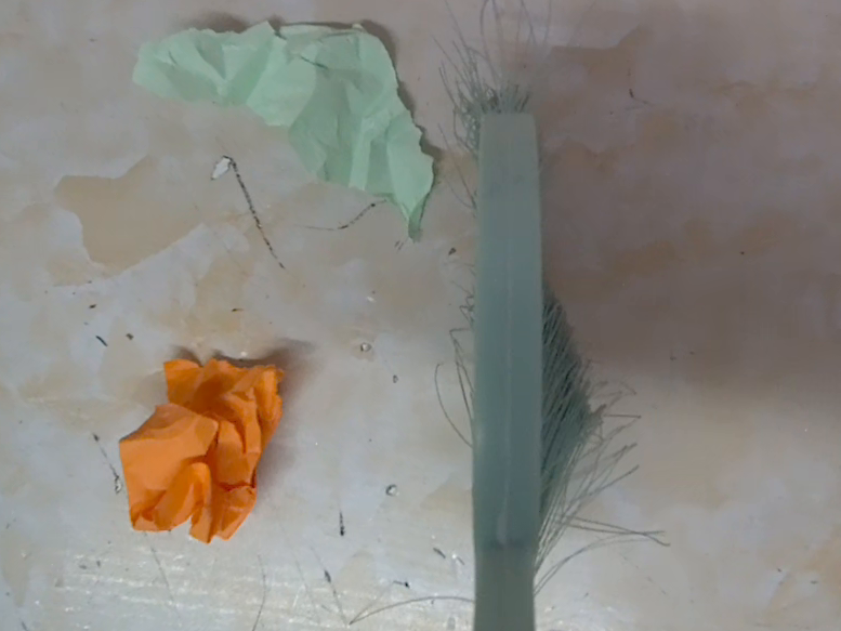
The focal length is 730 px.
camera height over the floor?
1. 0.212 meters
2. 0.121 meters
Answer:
1
